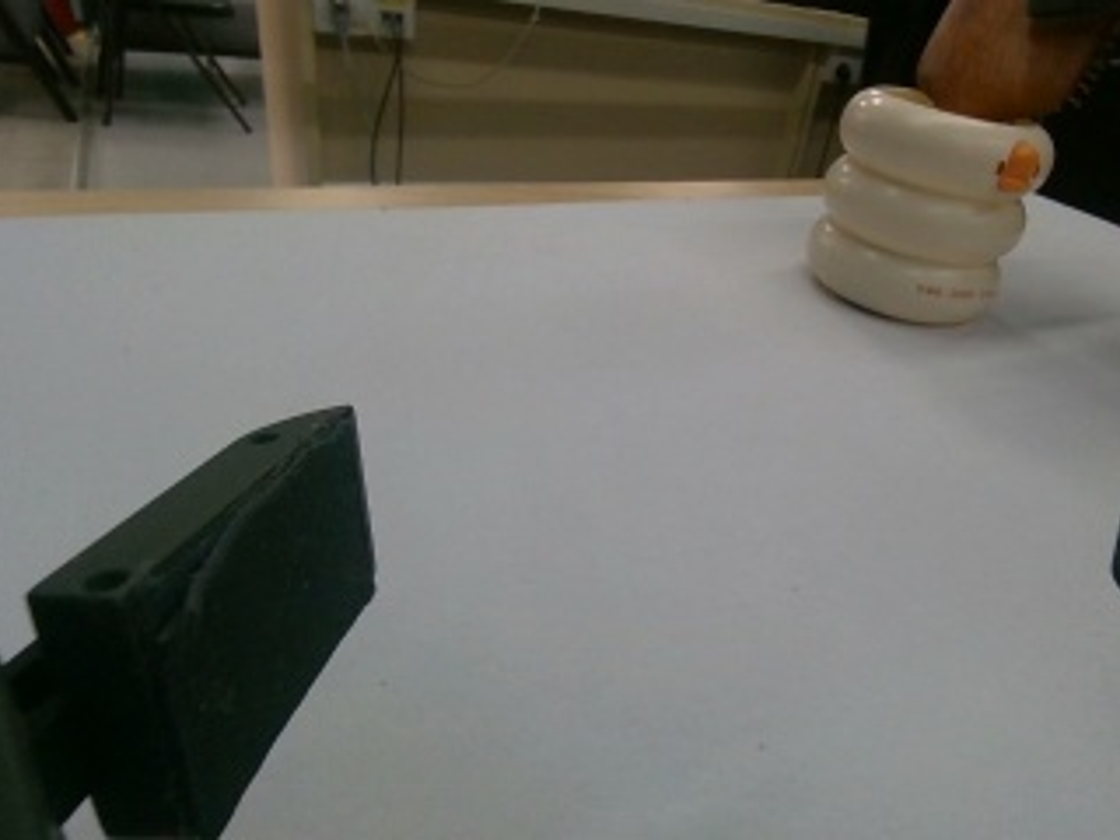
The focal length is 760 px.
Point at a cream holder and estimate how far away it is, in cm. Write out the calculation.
Location: (936, 169)
Endpoints: (894, 317), (954, 116)
Apparent size = sqrt((954 - 894)^2 + (317 - 116)^2) = 210 px
Real size ≈ 9.5 cm
Distance from the camera = focal length * real size / apparent size = 760 * 9.5 / 210 = 34.4 cm
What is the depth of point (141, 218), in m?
0.34
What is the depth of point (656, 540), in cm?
21.9
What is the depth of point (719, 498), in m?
0.24
